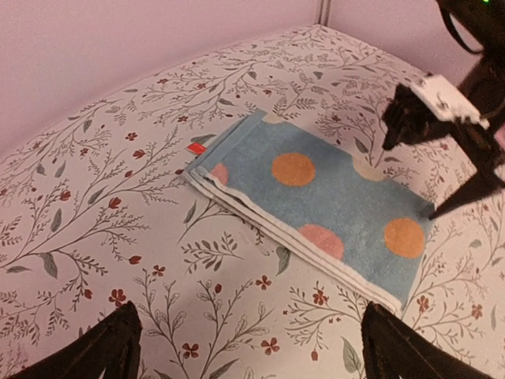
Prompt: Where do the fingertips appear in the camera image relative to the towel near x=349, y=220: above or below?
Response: below

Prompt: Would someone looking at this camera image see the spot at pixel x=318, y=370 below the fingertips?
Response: yes

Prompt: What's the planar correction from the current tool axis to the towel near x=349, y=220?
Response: 93 mm right / 47 mm down

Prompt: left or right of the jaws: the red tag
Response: left

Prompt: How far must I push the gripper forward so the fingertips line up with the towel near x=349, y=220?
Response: approx. 142 mm

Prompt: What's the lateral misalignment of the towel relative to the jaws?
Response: 93 mm right

